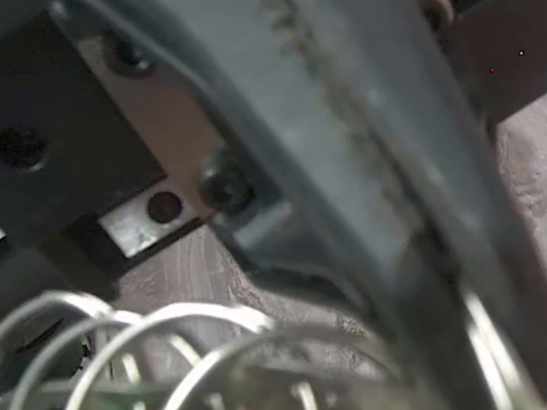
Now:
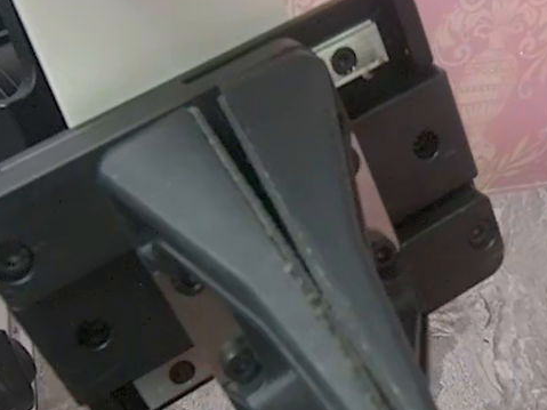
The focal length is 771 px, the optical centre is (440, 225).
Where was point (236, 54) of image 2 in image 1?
moved
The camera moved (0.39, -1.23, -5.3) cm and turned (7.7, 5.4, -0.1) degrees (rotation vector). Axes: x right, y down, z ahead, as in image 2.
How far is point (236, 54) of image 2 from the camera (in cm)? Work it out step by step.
In image 1: it moved, so can't triangulate
Estimated depth ≈ 16.7 cm
